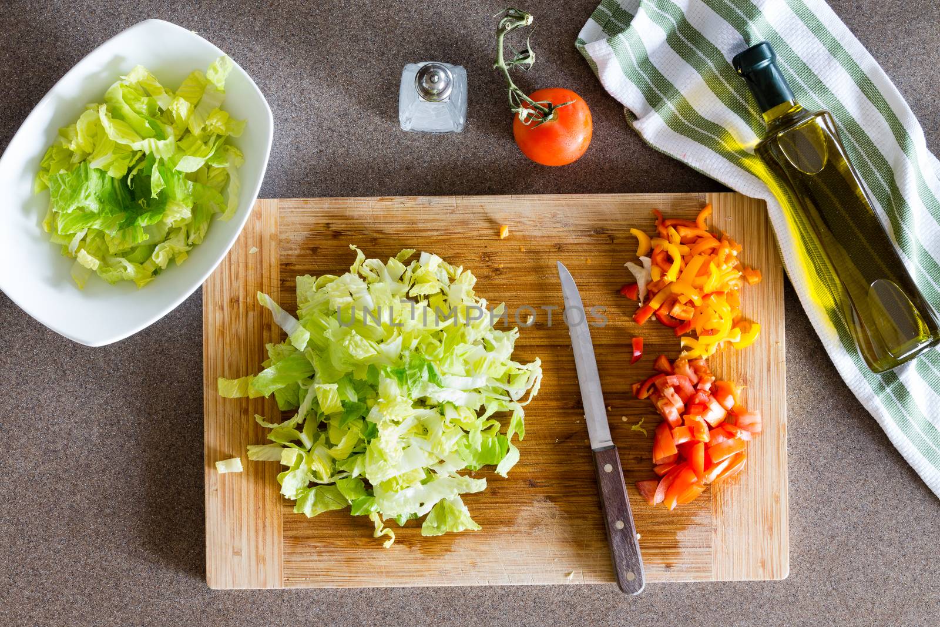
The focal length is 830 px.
Prompt: How far from the camera would you say the wooden cutting board is?
Response: 625 mm.

Prompt: the depth at the chopped lettuce pile near (390, 393)?
Response: 567 mm.

Prompt: Can you estimate how far the glass salt shaker near (432, 98) is from the wooden cutting board near (556, 429)?
Response: 259 mm.

Prompt: So how far away from us is the kitchen knife in this picture?
Response: 607 mm.

Prompt: Length of the straight line joining the black bottle cap near (764, 75) and the chopped lettuce pile near (390, 393)?
Response: 331 mm.

Prompt: For this image, determine the depth of the glass salt shaker.
Response: 590 mm.

Prompt: what depth is the red tomato near (556, 131) at
Response: 578 mm.

